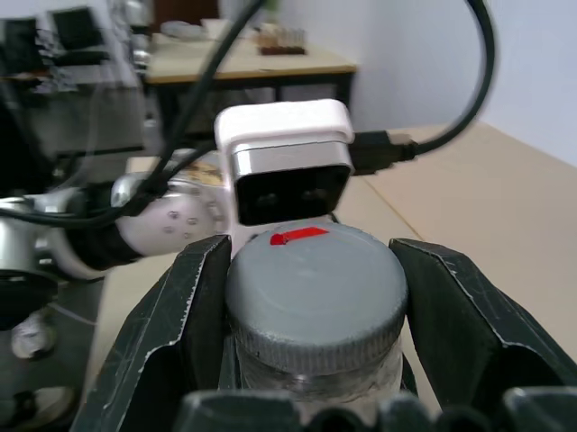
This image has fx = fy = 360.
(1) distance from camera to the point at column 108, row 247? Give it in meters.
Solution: Roughly 0.241 meters.
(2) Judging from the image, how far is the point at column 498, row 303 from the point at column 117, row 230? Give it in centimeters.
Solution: Around 22.8 centimeters, point to point.
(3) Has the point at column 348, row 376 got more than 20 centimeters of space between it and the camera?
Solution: no
